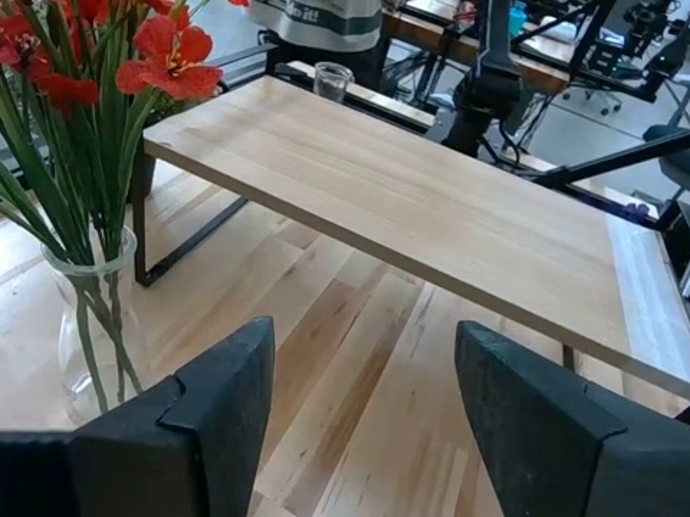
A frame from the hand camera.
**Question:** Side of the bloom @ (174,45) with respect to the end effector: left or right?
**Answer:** For the bloom @ (174,45), it's left.

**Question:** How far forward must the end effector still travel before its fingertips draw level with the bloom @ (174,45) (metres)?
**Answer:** 0.089 metres or so.

